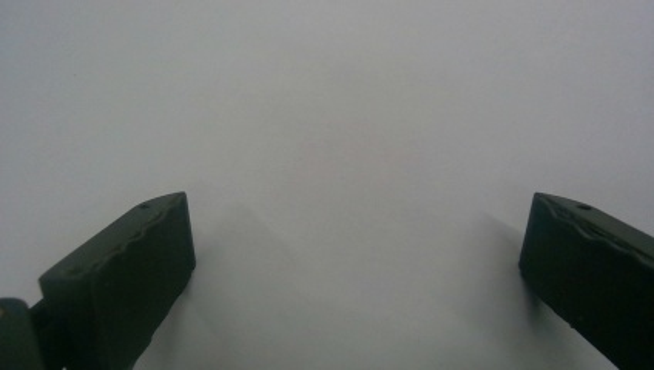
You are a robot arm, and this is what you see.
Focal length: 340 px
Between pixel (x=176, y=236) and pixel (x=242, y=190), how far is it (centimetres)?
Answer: about 3.2 cm
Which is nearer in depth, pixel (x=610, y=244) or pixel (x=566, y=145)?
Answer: pixel (x=610, y=244)
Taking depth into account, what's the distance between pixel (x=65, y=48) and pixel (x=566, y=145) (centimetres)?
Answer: about 19.1 cm
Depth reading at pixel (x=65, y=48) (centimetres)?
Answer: about 13.3 cm
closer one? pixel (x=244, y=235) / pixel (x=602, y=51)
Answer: pixel (x=244, y=235)
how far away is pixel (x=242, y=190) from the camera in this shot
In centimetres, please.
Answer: about 10.5 cm
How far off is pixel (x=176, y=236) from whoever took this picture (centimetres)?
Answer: about 7.6 cm
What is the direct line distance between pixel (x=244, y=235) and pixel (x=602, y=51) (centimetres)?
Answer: about 15.3 cm
